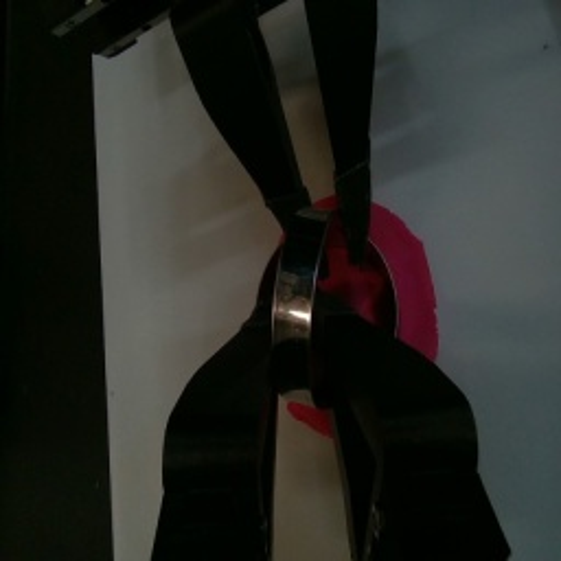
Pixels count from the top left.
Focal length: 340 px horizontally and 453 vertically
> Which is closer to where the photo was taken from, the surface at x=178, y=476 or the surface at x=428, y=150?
The surface at x=178, y=476.
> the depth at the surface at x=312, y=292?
9.6 centimetres.
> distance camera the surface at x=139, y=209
19.8 centimetres.
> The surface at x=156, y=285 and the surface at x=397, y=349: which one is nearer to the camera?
The surface at x=397, y=349.
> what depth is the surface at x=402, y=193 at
15.6 centimetres.
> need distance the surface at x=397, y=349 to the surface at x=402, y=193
7.8 centimetres.
